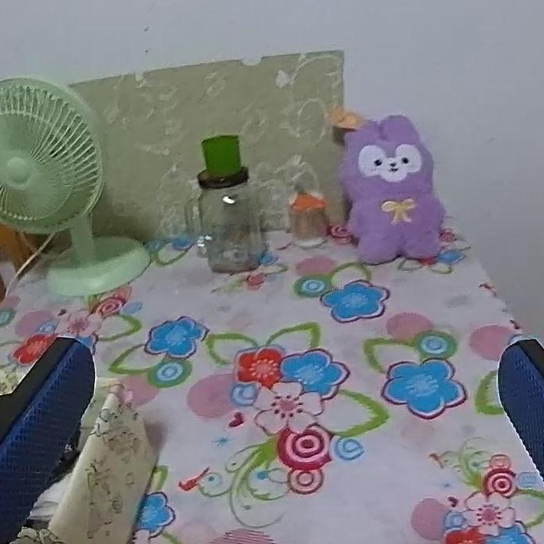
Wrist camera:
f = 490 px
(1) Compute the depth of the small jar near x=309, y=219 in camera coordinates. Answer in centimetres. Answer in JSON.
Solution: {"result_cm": 72.8}
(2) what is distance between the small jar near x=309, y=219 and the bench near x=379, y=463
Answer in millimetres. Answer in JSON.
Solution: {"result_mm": 419}
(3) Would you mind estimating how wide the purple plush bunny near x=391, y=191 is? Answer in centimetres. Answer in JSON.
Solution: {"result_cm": 13.2}
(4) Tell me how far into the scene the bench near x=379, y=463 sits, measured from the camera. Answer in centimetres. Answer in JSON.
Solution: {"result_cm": 35.5}
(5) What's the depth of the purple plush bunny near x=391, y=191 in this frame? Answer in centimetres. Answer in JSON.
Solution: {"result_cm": 66.9}
